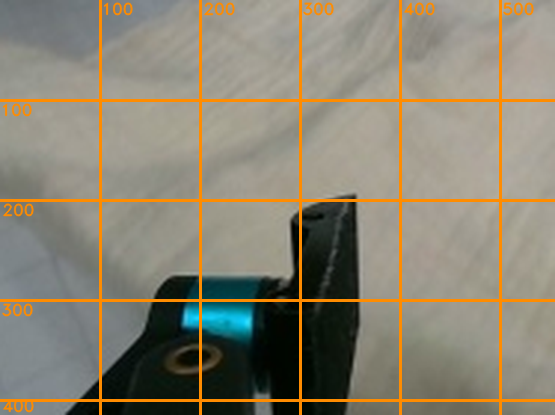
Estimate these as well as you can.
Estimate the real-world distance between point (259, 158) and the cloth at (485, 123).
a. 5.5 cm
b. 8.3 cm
b.
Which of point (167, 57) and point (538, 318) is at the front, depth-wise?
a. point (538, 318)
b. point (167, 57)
a.
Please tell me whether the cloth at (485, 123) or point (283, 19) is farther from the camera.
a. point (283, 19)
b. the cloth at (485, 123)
a.
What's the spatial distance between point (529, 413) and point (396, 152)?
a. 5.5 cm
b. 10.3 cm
b.
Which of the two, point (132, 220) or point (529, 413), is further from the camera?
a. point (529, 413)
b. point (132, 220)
b.
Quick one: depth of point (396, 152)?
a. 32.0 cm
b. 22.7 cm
b.
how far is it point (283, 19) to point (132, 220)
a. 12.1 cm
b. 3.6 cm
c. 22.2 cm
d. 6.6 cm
a.
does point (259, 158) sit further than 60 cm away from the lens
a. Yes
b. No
b.
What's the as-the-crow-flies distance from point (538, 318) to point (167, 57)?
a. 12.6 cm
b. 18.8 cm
b.
